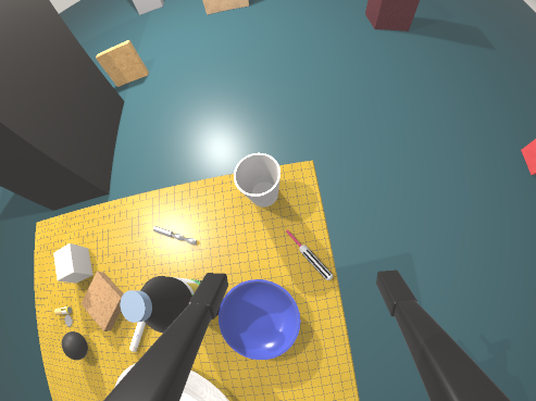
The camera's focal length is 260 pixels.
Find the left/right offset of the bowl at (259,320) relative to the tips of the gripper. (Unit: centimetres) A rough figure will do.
For the bowl at (259,320): 6 cm to the left.
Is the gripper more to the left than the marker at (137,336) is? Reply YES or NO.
NO.
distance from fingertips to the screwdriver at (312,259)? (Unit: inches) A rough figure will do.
The fingertips are 11 in from the screwdriver at (312,259).
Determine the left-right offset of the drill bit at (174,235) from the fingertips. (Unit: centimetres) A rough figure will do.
21 cm to the left, approximately.
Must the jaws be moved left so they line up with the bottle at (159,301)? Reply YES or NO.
YES.
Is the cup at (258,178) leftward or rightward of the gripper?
Left for the cup at (258,178).
